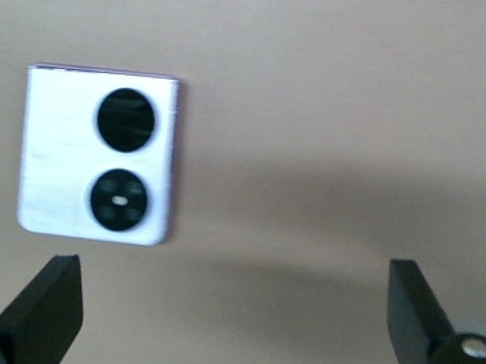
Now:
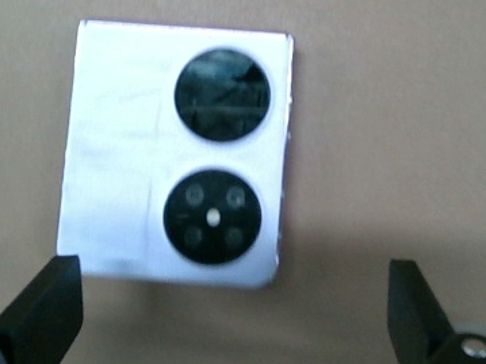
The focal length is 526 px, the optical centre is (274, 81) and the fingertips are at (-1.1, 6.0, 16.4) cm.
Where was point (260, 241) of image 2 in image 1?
[150, 216]
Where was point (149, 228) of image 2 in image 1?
[79, 205]
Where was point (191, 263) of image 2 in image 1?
[106, 229]
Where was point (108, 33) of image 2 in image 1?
[51, 74]
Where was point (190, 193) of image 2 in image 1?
[105, 184]
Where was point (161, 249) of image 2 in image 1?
[87, 219]
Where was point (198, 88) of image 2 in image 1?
[110, 115]
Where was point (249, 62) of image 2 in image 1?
[144, 100]
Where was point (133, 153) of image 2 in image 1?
[68, 156]
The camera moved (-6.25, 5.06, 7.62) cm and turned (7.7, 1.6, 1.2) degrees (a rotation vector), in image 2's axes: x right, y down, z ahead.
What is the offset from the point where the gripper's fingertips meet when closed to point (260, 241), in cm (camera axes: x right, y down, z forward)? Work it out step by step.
Match in image 1: (150, 216)
Lens distortion: small
Without the rotation = (150, 216) rotated by (-7.7, -1.6, -1.2) degrees = (132, 299)
Shift in x = 132 - 260 = -128 px
Pixels from centre = 132 - 274 = -142 px
Depth = (focal length * move right - pixels from centre * move ahead) / shift = (526 * (-6.25) - (-142) * 7.62) / (-128) = (-3287.5 - (-1082.04)) / (-128) = -2205.46 / (-128) = 17.2 cm
Right of the camera = (x - centre x) * depth / focal length = (260 - 274) * 17.2 / 526 = -0.5 cm
Down from the camera = (y - centre y) * depth / focal length = (241 - 81) * 17.2 / 526 = 5.2 cm
Offset = (right, down, depth) - fingertips = (-0.5, 5.2, 17.2) - (-1.1, 6.0, 16.4) = (0.6, -0.8, 0.8) cm
Between the fingers? maybe
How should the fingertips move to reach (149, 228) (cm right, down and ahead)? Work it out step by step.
Match in image 1: (79, 205)
Lens distortion: small
Without the rotation = (79, 205) rotated by (-7.7, -1.6, -1.2) degrees = (57, 289)
Shift in x = 57 - 149 = -92 px
Pixels from centre = 57 - 274 = -217 px
Depth = (focal length * move right - pixels from centre * move ahead) / shift = (526 * (-6.25) - (-217) * 7.62) / (-92) = (-3287.5 - (-1653.54)) / (-92) = -1633.96 / (-92) = 17.8 cm
Right of the camera = (x - centre x) * depth / focal length = (149 - 274) * 17.8 / 526 = -4.2 cm
Down from the camera = (y - centre y) * depth / focal length = (228 - 81) * 17.8 / 526 = 5.0 cm
Offset = (right, down, depth) - fingertips = (-4.2, 5.0, 17.8) - (-1.1, 6.0, 16.4) = (-3.1, -1.0, 1.4) cm
Between the fingers? no
